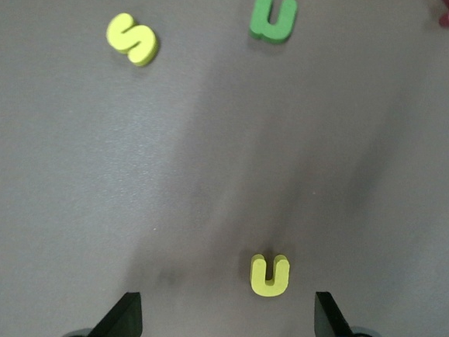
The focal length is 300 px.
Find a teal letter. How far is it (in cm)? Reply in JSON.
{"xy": [277, 33], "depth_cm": 16.6}
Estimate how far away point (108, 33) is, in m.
0.157
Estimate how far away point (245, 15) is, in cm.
17.0
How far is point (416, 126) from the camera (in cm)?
18.8
